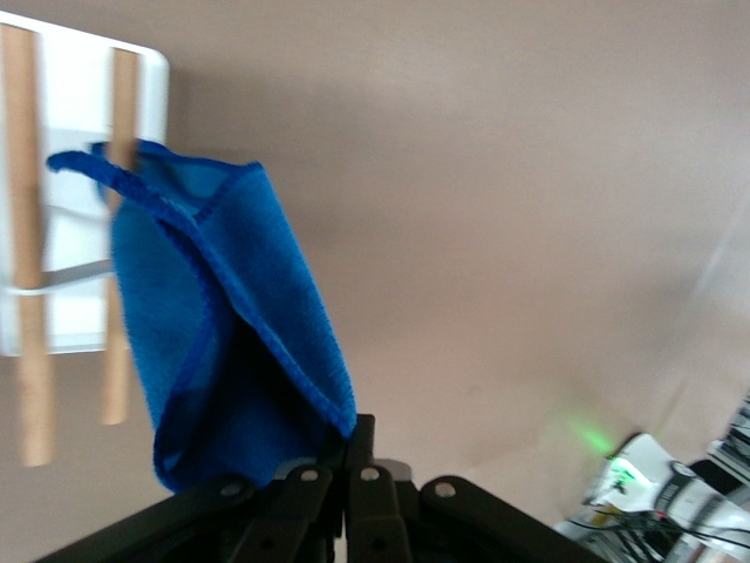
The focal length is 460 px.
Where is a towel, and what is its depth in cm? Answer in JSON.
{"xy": [246, 381], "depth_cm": 15.4}
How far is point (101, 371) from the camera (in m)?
0.400
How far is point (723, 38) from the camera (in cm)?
63.4
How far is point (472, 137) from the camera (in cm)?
49.3
